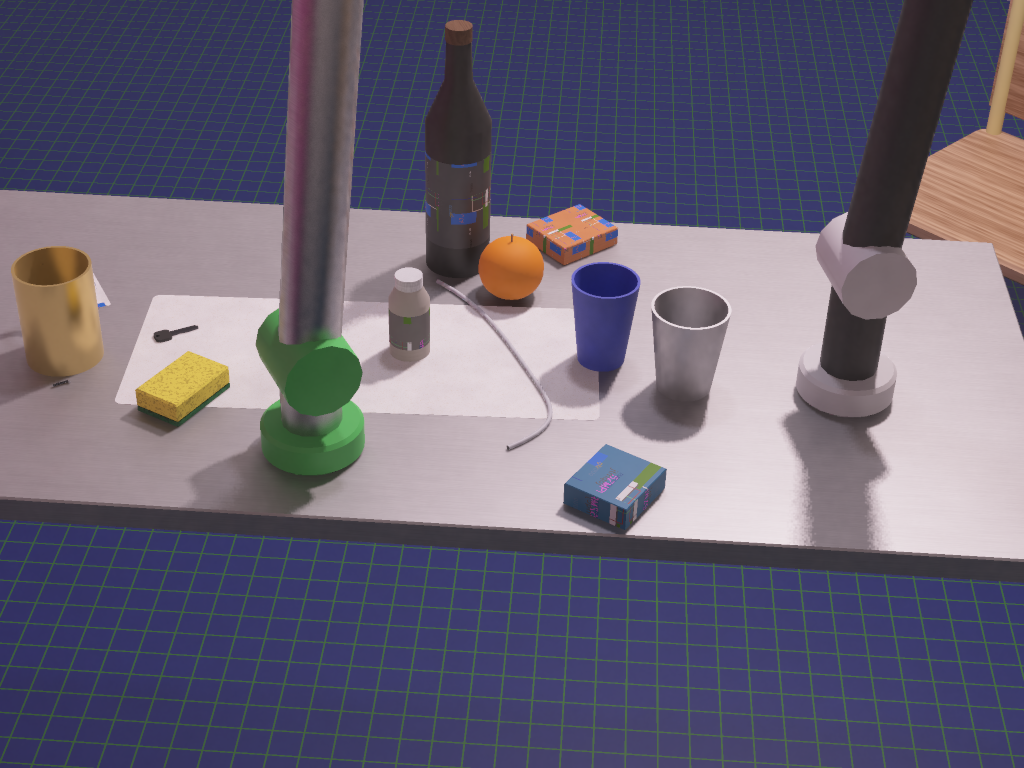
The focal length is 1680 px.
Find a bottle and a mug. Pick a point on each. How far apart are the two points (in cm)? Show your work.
Bottle: at (409, 317), depth ≈ 179.9 cm
Mug: at (58, 310), depth ≈ 174.9 cm
Difference across the image ≈ 36.3 cm
Depth difference = 179.9 − 174.9 = 5.0 cm
Distance = √(difference across the image² + depth difference²) = √(36.3² + 5.0²) = 36.6 cm
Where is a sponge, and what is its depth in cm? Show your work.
Position in the image: (182, 388)
Edge pixels: (148, 414), (217, 362)
Span in pixels = √((217 − 148)² + (414 − 362)²) = 86 px
Actual span ≈ 9.2 cm
Distance = focal length × actual span ÷ span in pixels = 1680 × 9.2 ÷ 86 = 179.7 cm
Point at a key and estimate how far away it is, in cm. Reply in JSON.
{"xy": [169, 334], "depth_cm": 185.9}
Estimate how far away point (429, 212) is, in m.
1.95
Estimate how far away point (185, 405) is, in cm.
172.4
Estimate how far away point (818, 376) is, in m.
1.77
